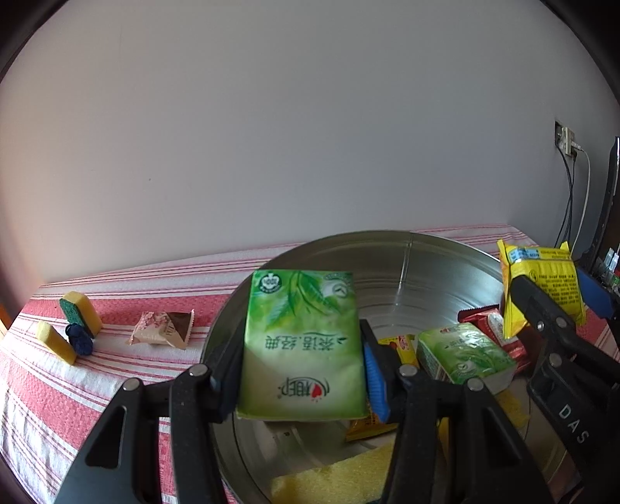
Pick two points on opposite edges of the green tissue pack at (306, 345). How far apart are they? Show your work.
Actual size: about 5.2 cm
Opposite edges: (243, 344), (362, 347)
Apparent size = sqrt((362 - 243)^2 + (347 - 344)^2) = 119 px
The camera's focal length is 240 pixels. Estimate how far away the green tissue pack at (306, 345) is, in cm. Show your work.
Depth = focal length * actual size / apparent size = 240 * 5.2 / 119 = 10.5 cm
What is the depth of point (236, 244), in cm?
35.3
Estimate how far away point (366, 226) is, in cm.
35.7
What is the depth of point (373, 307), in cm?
23.5
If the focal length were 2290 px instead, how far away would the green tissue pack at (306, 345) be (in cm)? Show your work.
Depth = focal length * actual size / apparent size = 2290 * 5.2 / 119 = 100.1 cm
